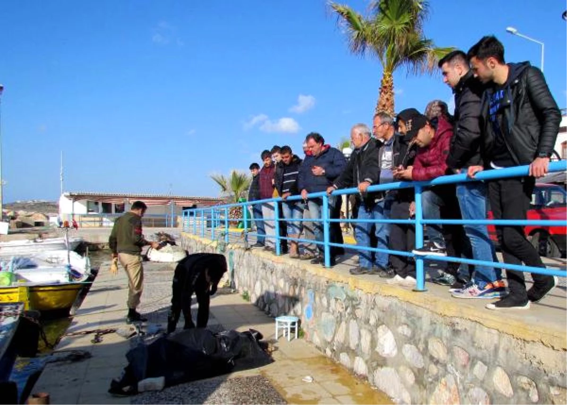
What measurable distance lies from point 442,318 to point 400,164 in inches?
74.4

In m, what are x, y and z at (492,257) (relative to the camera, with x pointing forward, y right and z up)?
(3.66, 1.60, -0.43)

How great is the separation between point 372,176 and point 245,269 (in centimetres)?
454

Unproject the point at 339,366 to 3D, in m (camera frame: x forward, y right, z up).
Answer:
(5.05, 0.59, -1.74)

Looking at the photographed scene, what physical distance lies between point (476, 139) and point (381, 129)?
73.0 inches

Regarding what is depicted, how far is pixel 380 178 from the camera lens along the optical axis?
17.4ft

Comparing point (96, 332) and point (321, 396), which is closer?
point (321, 396)

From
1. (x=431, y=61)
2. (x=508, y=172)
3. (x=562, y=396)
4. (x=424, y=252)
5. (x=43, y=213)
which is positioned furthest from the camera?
(x=43, y=213)

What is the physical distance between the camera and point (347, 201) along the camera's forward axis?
424 inches

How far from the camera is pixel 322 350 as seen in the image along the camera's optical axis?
554 centimetres

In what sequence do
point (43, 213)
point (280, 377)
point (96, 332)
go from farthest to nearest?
point (43, 213) → point (96, 332) → point (280, 377)

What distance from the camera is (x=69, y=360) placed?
223 inches

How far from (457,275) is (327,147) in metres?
3.02

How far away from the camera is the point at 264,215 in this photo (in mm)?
9461

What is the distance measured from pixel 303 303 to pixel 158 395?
2322mm

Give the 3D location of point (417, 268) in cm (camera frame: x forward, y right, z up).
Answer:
(396, 112, -55)

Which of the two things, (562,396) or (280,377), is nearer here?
(562,396)

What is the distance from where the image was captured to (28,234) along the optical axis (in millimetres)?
32438

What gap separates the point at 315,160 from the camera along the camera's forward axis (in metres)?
6.82

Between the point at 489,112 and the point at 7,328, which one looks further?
the point at 7,328

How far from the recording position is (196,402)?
423 centimetres

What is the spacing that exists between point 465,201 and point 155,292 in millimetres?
8237

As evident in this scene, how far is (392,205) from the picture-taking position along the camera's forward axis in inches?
196
